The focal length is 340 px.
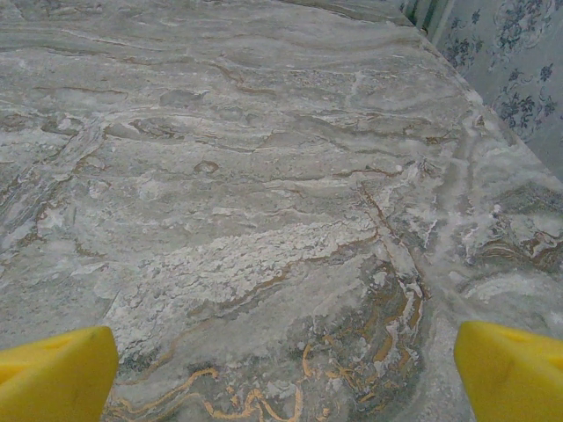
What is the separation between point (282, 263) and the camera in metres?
0.178

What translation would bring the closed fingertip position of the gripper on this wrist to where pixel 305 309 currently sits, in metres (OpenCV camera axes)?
(0.010, 0.011, 0.070)

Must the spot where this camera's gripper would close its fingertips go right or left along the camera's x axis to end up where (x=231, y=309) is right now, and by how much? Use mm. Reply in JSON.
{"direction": "left", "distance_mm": 25}

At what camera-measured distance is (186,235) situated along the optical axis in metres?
0.184

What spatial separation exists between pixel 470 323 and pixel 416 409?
2.89 inches

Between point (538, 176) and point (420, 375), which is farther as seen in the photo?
point (538, 176)

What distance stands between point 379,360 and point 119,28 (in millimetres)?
347

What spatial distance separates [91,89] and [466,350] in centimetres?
28.7

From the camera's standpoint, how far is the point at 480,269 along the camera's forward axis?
18.5 centimetres

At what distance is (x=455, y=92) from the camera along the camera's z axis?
29.4 cm

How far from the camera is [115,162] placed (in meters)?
0.213

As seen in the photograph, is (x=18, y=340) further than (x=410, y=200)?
No

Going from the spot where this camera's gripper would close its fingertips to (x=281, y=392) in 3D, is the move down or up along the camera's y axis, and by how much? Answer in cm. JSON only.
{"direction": "down", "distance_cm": 3.9}

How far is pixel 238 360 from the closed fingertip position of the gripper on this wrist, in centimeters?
6.3

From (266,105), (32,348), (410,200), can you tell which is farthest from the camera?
(266,105)

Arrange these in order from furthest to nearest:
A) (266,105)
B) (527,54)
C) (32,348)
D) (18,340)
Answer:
1. (527,54)
2. (266,105)
3. (18,340)
4. (32,348)

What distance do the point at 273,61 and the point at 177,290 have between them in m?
0.224

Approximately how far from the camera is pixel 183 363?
14.4 cm

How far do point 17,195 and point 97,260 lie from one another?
2.71 inches

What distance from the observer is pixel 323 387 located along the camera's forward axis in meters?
0.143

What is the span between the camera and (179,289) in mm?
164

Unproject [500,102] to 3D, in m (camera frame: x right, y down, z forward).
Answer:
(0.226, -0.113, 0.355)

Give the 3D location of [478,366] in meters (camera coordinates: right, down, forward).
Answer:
(0.049, 0.039, 0.084)

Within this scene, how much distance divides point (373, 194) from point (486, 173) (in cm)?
8.7

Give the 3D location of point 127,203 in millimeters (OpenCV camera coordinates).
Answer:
(-88, -4, 194)

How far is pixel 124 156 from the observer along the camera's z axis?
0.216 m

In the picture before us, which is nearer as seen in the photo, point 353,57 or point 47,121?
point 47,121
